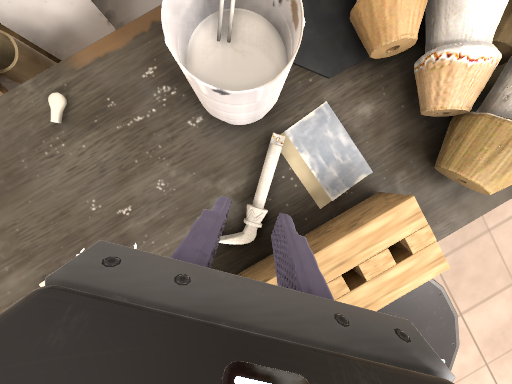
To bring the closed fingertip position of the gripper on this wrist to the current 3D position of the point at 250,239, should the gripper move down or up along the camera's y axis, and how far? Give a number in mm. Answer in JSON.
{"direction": "down", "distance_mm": 28}

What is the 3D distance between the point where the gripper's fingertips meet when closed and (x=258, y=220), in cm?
4.4

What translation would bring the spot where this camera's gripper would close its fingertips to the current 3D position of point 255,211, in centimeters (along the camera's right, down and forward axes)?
(0.3, -0.2, 4.0)

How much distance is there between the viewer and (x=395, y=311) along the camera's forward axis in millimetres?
746

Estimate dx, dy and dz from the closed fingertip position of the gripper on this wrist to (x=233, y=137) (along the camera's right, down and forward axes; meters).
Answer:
(-0.021, -0.082, 0.052)

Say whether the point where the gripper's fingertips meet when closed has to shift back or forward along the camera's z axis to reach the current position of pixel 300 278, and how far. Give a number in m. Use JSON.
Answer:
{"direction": "back", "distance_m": 0.083}

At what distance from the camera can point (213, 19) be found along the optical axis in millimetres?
179

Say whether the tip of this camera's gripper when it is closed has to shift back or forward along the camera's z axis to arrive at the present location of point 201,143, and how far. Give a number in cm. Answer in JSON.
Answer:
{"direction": "forward", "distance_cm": 5.1}

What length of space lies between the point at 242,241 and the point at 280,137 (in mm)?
118

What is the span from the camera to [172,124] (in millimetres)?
232

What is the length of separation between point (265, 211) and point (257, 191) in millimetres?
23

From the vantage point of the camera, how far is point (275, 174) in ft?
0.793

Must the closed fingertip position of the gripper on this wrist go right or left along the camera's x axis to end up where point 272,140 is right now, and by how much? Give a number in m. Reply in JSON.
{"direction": "right", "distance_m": 0.021}

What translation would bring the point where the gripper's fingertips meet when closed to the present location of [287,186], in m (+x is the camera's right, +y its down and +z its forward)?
(0.039, -0.029, 0.059)

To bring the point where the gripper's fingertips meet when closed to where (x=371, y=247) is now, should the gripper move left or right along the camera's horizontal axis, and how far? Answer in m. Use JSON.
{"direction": "right", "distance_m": 0.110}

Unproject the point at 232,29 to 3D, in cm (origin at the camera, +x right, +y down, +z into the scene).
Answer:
(-2.0, -13.6, 18.0)

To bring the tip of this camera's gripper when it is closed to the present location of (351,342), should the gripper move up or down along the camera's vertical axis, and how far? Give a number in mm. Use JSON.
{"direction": "down", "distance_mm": 19}

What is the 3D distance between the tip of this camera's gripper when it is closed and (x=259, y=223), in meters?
0.047

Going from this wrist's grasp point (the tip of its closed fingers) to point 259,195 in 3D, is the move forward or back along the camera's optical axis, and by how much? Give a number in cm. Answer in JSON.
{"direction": "forward", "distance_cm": 4.3}
